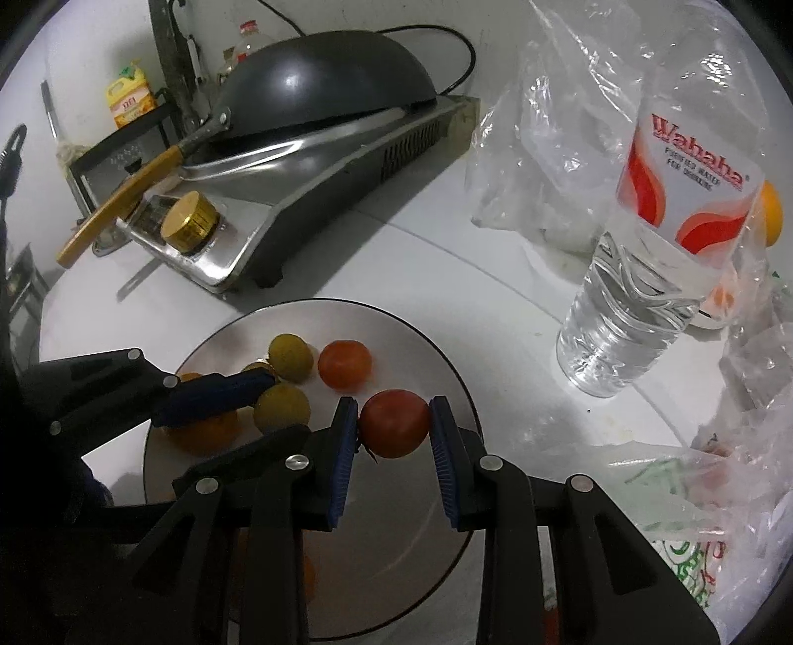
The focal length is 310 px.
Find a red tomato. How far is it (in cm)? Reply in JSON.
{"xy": [395, 421], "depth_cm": 10.8}
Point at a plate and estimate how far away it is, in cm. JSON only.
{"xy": [395, 547], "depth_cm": 10.8}
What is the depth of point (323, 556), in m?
0.11
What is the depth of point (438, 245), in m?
0.24
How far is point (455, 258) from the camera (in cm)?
23.2
